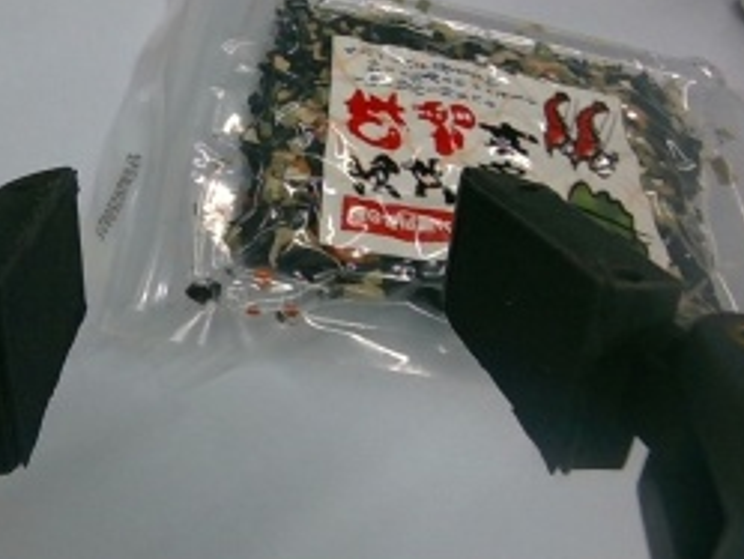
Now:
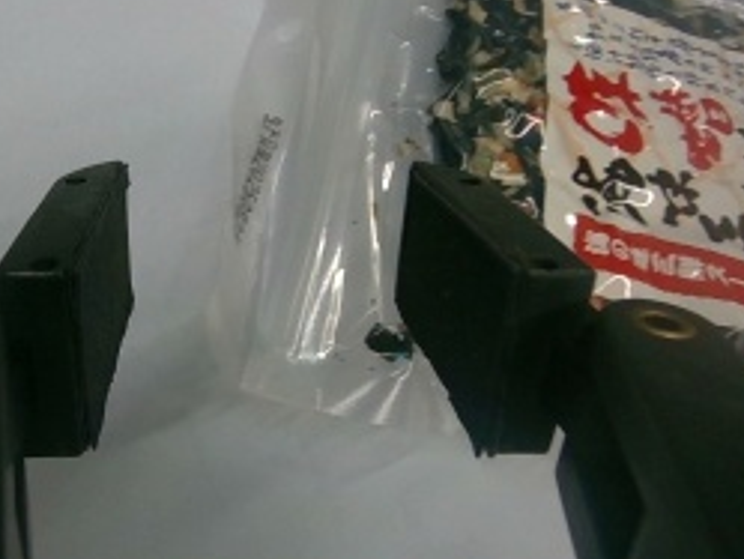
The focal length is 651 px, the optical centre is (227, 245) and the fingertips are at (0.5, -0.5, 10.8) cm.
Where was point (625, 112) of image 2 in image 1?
[390, 121]
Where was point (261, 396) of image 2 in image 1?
[114, 334]
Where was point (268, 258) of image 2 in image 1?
[125, 248]
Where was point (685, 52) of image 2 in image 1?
[444, 72]
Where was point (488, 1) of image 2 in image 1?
[292, 54]
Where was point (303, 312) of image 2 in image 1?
[144, 279]
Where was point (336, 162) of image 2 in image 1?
[170, 181]
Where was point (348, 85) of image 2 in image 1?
[181, 126]
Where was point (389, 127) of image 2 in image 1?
[210, 152]
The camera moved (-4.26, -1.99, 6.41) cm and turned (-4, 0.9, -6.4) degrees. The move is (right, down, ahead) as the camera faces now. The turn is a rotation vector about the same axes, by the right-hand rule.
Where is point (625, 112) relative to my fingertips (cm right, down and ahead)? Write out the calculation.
Match in image 1: (390, 121)
Lens distortion: small
With the camera's turn undone = (390, 121) rotated by (4, -0.9, 6.4) degrees = (397, 93)
Disparity in x = 397 − 625 = -228 px
Pixels from centre = 397 − 227 = 170 px
Depth = (focal length × move right − pixels from centre × move ahead) ÷ disparity = (651 × (-4.26) − 170 × 6.41) ÷ (-228) = (-2773.26 − 1089.7) ÷ (-228) = -3862.96 ÷ (-228) = 16.9 cm
Right of the camera ≈ 10.5 cm
Down from the camera ≈ -3.5 cm
Offset = (right, down, depth) − fingertips = (10.5, -3.5, 16.9) − (0.5, -0.5, 10.8) = (10.0, -3.0, 6.1) cm
Would the fingertips close on that exact spot? no
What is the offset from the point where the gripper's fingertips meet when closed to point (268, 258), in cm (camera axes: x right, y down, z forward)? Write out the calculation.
Match in image 1: (125, 248)
Lens distortion: small
With the camera's turn undone = (125, 248) rotated by (4, -0.9, 6.4) degrees = (117, 190)
Disparity in x = 117 − 268 = -151 px
Pixels from centre = 117 − 227 = -110 px
Depth = (focal length × move right − pixels from centre × move ahead) ÷ disparity = (651 × (-4.26) − (-110) × 6.41) ÷ (-151) = (-2773.26 − (-705.1)) ÷ (-151) = -2068.16 ÷ (-151) = 13.7 cm
Right of the camera = (x − centre x) × depth ÷ focal length = (268 − 227) × 13.7 ÷ 651 = 0.9 cm
Down from the camera = (y − centre y) × depth ÷ focal length = (258 − 245) × 13.7 ÷ 651 = 0.3 cm
Offset = (right, down, depth) − fingertips = (0.9, 0.3, 13.7) − (0.5, -0.5, 10.8) = (0.4, 0.8, 2.9) cm
Would the fingertips close on that exact spot? no
